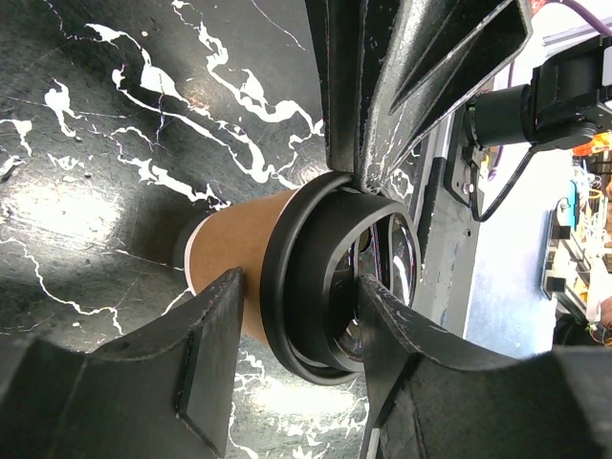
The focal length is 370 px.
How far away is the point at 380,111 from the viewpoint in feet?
0.412

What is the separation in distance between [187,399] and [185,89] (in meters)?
0.179

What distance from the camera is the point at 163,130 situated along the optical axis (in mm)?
196

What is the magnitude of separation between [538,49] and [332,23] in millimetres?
693

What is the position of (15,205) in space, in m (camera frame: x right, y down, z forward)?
(-0.121, -0.012, 0.153)

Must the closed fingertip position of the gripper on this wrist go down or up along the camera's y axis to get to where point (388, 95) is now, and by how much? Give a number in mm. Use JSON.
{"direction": "up", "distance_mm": 65}

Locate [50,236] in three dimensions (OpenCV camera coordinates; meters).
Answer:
(-0.113, 0.002, 0.162)

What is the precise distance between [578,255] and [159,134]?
93.7 cm

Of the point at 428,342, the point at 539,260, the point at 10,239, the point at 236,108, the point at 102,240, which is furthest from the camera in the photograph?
the point at 539,260

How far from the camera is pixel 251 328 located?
0.474ft

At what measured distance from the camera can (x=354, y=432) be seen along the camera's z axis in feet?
1.035

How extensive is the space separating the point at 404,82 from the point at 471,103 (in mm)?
353

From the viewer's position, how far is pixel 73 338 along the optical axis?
16.9 cm

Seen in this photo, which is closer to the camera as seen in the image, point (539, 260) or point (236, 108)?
point (236, 108)

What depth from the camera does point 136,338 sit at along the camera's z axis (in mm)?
79

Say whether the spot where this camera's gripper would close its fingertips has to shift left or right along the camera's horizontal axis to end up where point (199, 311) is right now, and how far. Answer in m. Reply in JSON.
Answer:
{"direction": "left", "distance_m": 0.027}

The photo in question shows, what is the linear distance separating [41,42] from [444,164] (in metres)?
0.369

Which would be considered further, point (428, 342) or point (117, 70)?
point (117, 70)

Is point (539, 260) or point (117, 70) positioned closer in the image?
point (117, 70)

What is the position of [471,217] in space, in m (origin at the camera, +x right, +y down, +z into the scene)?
(0.202, -0.019, 0.455)

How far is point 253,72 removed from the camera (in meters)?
0.235

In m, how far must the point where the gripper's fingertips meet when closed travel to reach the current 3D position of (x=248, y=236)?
0.028

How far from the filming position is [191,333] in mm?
83

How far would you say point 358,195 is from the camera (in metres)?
0.145

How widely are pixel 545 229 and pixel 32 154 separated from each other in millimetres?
794

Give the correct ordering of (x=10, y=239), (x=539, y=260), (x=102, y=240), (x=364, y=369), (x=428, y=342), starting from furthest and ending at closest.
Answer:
1. (x=539, y=260)
2. (x=102, y=240)
3. (x=10, y=239)
4. (x=364, y=369)
5. (x=428, y=342)

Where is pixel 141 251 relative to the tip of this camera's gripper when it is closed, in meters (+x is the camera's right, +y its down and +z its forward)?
(-0.083, -0.010, 0.040)
